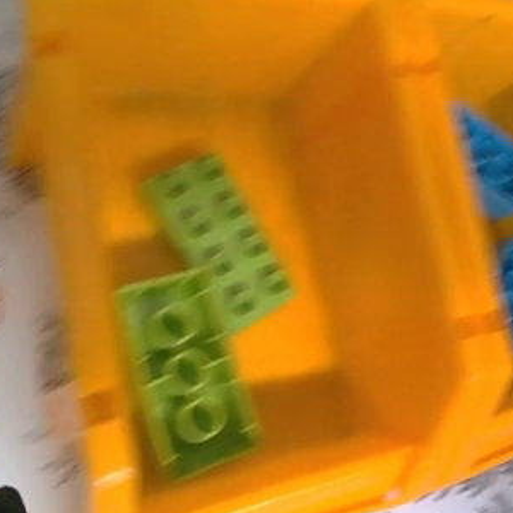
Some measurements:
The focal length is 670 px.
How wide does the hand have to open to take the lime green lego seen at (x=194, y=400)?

Roughly 3.2 centimeters.

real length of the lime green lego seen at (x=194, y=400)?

Roughly 6.3 centimeters.

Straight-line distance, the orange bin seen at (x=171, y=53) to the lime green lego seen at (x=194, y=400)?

Roughly 11.7 centimeters.

